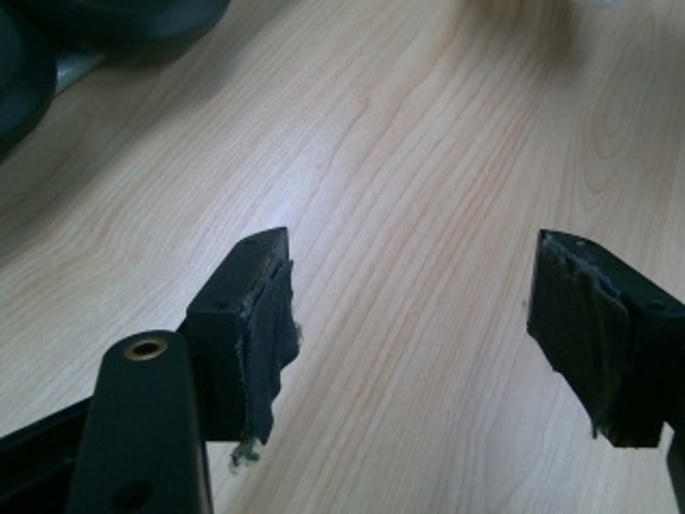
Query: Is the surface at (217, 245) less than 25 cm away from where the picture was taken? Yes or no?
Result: yes
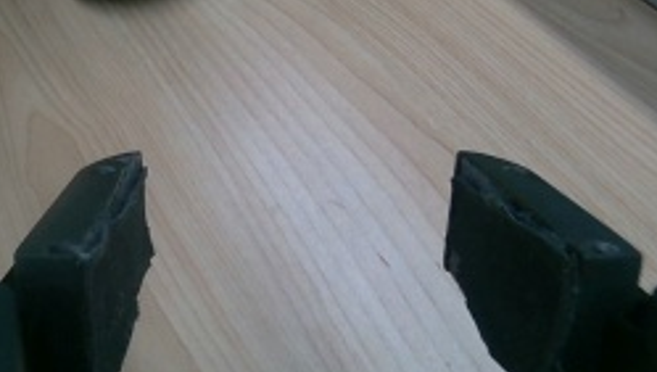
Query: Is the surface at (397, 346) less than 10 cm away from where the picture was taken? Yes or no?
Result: no
